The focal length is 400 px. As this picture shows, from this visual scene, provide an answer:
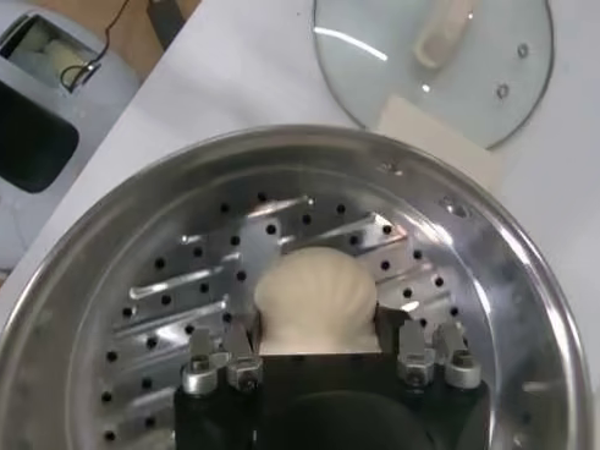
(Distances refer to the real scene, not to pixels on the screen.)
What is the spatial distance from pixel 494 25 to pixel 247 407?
492 millimetres

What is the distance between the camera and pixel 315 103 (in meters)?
0.43

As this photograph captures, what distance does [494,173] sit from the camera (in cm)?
45.2

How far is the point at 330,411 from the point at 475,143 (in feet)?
1.33

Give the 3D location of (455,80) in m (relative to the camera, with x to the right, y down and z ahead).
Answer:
(0.176, -0.164, 0.453)

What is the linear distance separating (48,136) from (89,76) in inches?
7.53

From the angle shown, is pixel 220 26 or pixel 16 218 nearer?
pixel 220 26

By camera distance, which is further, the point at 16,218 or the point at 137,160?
the point at 16,218

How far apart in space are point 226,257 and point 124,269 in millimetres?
63

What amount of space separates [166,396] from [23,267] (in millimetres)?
231

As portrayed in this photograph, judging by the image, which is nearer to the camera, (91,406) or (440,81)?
(91,406)

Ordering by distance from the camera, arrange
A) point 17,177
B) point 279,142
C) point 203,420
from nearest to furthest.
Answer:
point 203,420, point 279,142, point 17,177

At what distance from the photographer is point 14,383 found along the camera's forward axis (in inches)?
7.29

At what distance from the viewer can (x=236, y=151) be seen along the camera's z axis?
0.690 ft

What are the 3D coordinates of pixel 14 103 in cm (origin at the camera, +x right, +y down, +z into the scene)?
(-54.5, -23.2, 77.8)

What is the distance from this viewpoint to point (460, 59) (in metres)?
0.45

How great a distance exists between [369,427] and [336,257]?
0.413 ft

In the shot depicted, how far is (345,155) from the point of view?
0.765ft

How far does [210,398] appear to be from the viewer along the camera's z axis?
0.14 metres

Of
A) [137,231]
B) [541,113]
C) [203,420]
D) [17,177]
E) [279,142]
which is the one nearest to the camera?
[203,420]

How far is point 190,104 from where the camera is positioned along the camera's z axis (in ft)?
1.36

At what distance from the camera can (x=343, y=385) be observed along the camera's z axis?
144mm

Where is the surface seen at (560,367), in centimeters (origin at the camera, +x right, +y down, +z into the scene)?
(14.0, 7.7, 21.0)
